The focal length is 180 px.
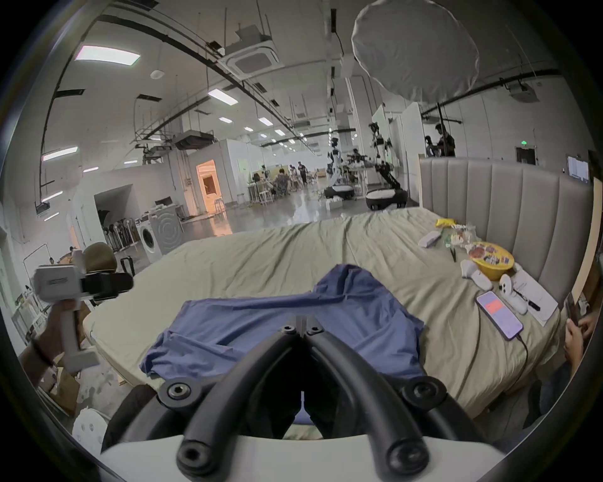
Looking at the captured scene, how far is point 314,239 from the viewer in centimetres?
89.1

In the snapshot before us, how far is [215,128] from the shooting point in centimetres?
631.1

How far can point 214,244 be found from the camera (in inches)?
44.94

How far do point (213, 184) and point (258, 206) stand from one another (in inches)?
122.21

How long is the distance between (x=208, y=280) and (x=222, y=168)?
7417 mm

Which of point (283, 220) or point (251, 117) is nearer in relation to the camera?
point (283, 220)

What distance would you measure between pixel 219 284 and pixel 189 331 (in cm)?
25.4

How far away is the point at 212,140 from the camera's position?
6.331m

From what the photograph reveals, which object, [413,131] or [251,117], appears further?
[251,117]

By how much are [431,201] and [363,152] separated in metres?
5.136

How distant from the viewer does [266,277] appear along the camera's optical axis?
62.7 cm

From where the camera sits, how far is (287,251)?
81.3cm

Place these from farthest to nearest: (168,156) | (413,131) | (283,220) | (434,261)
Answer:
(168,156) > (283,220) > (413,131) > (434,261)

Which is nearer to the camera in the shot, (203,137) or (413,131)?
(413,131)

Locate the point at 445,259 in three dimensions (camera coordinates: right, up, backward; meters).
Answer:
(0.504, -0.066, -0.493)

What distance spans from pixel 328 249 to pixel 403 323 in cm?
49.5

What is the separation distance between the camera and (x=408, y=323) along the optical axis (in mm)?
281

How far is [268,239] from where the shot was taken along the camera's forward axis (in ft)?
3.298

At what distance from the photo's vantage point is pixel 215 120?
6205 mm

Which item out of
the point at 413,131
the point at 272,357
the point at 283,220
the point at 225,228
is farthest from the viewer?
the point at 225,228

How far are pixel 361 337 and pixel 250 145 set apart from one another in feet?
28.253

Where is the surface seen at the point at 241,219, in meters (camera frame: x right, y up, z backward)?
(-1.604, 0.564, -4.516)

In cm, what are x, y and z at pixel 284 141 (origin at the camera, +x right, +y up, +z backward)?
(-73.5, 423.4, -676.2)
